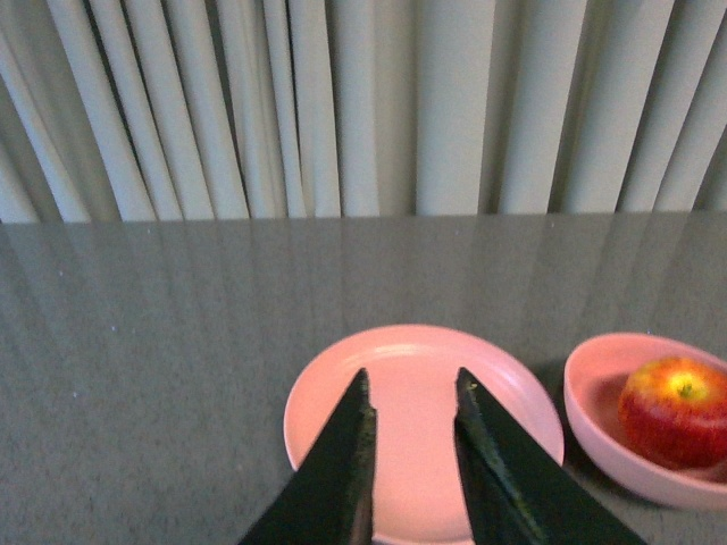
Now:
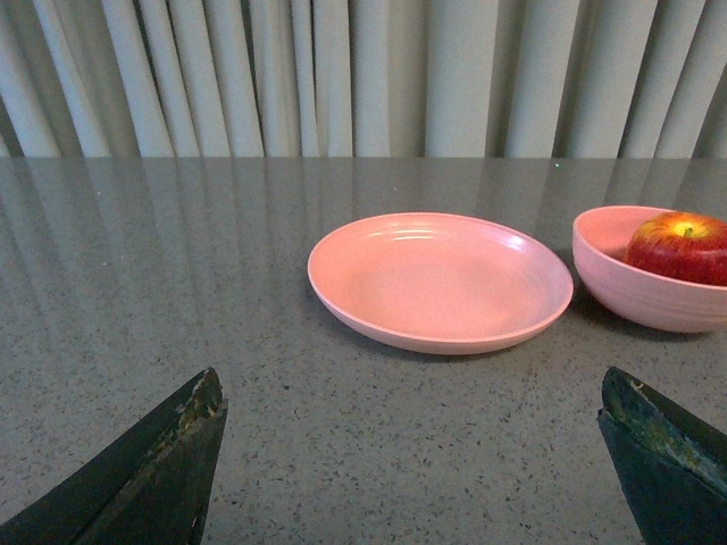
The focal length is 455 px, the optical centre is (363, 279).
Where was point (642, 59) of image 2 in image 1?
[640, 114]
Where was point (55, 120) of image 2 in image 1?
[31, 185]
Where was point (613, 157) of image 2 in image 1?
[611, 211]
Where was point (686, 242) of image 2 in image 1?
[685, 409]
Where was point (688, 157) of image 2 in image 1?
[689, 209]
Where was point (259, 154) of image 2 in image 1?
[244, 216]
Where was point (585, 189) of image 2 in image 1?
[581, 259]
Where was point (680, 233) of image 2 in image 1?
[678, 392]
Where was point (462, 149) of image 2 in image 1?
[455, 205]
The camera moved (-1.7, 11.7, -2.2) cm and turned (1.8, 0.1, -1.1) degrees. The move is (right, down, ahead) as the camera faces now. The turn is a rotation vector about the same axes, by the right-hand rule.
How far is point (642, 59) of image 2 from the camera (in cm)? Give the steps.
In image 1: (640, 114)
Lens distortion: small
Corrected for the turn = (640, 114) rotated by (-1.8, -0.1, 1.1) degrees = (639, 135)
Disparity in y = 135 - 59 = 76 px
Pixels from centre = 135 - 279 = -144 px
Depth = (focal length * move down - pixels from centre * move ahead) / disparity = (455 * 11.7 - (-144) * (-2.2)) / 76 = (5323.5 - 316.8) / 76 = 5006.7 / 76 = 65.9 cm
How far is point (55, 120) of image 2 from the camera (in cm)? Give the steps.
In image 1: (31, 185)
Lens distortion: small
Corrected for the turn = (31, 185) rotated by (-1.8, -0.1, 1.1) degrees = (34, 193)
Disparity in y = 193 - 120 = 73 px
Pixels from centre = 193 - 279 = -86 px
Depth = (focal length * move down - pixels from centre * move ahead) / disparity = (455 * 11.7 - (-86) * (-2.2)) / 73 = (5323.5 - 189.2) / 73 = 5134.3 / 73 = 70.3 cm
